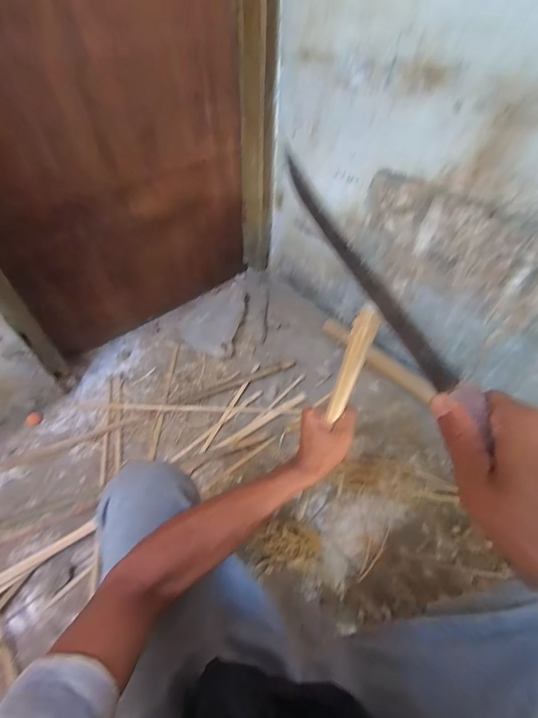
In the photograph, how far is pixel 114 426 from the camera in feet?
3.26

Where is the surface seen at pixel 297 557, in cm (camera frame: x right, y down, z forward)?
(6.8, 47.2, 79.0)

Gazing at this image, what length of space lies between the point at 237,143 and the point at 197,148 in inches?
5.67

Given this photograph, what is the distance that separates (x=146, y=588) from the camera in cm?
33.1

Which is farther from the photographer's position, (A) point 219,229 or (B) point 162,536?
(A) point 219,229

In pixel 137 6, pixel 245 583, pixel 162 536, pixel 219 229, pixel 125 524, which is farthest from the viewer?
pixel 219 229

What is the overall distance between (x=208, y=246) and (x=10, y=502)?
100.8cm

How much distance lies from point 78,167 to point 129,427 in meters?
0.70

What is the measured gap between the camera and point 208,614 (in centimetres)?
40.3

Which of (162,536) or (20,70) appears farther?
(20,70)

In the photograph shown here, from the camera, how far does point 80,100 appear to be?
760mm

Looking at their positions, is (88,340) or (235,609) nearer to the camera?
(235,609)

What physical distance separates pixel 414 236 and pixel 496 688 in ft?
2.89

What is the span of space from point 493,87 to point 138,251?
3.228 ft

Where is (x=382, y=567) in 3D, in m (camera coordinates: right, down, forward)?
(0.268, 0.492, 0.782)

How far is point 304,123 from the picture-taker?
96.4 cm

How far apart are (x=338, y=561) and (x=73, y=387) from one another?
0.94 m

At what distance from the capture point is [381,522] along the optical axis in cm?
84.6

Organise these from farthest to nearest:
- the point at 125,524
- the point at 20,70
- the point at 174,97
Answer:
the point at 174,97, the point at 20,70, the point at 125,524

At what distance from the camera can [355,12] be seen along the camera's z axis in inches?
28.68

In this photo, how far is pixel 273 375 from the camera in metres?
1.11

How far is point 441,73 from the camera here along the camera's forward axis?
0.68 m

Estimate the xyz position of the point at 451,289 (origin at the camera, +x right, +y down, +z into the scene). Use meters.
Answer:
(0.491, -0.187, 0.891)
